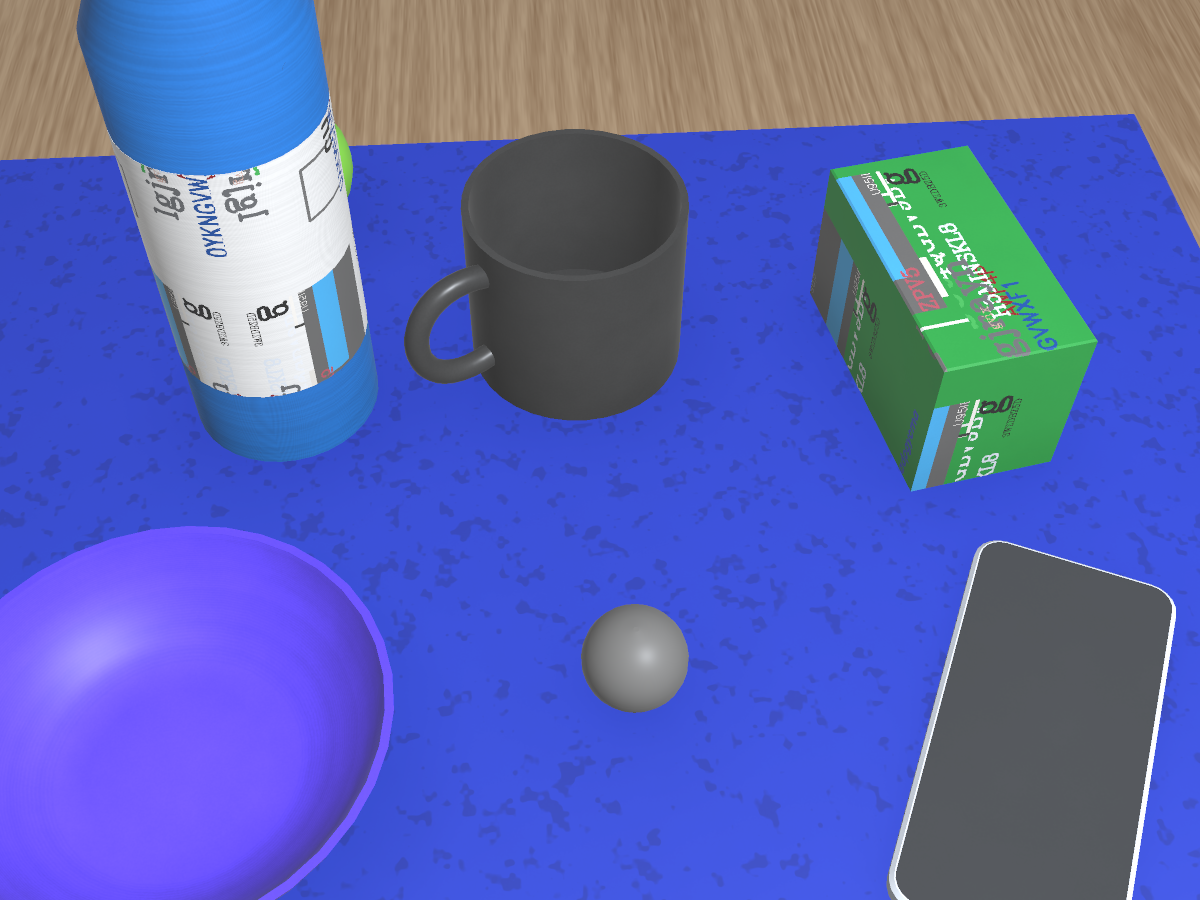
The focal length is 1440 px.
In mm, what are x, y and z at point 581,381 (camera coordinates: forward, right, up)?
(586, -8, 28)

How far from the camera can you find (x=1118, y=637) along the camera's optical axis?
0.529 m

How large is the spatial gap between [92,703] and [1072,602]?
1.179 ft

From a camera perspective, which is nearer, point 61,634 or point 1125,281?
point 61,634

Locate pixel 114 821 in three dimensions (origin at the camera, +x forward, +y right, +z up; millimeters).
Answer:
(486, -164, -125)

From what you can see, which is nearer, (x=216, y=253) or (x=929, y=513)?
(x=216, y=253)

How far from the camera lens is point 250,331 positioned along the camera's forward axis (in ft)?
1.742

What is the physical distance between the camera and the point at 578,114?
69.61 inches

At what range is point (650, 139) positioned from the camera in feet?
2.368

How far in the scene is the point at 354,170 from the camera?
27.78 inches

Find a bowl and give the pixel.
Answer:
(184, 719)

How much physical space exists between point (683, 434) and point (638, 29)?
139.0 centimetres

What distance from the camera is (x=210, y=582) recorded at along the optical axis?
0.526 metres

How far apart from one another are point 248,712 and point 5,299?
0.833 ft

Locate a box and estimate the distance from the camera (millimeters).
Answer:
[947,317], 542 millimeters

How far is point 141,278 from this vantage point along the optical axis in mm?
657

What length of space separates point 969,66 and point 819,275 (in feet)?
4.332

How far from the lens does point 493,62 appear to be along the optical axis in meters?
1.834

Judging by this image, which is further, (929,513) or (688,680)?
(929,513)
